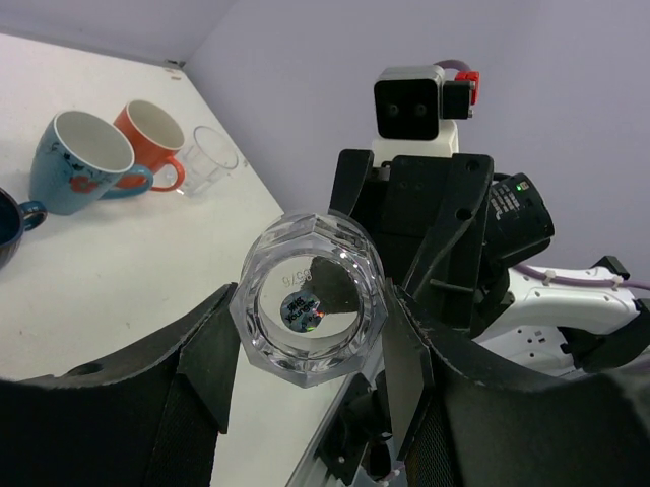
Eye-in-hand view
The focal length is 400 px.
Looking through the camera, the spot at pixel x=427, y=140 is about 25.6 cm away.
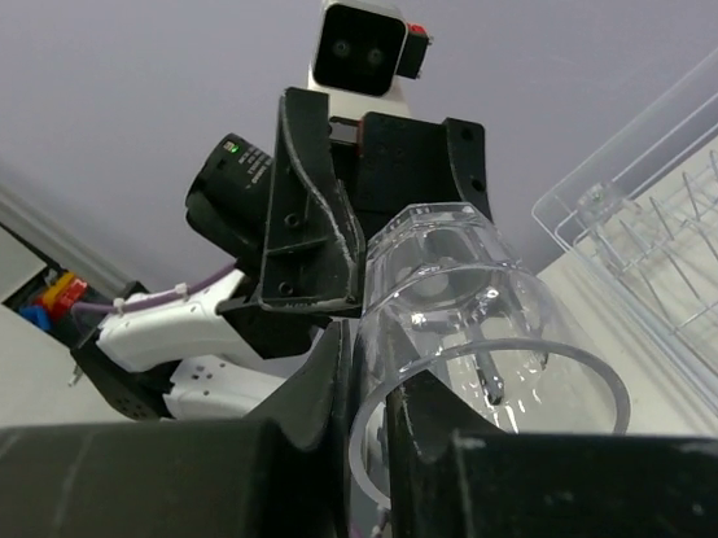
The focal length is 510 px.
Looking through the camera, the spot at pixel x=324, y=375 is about 10.3 cm away.
